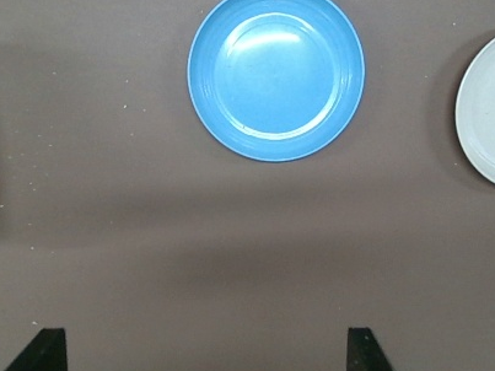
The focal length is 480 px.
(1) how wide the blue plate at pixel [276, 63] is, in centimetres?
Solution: 19.8
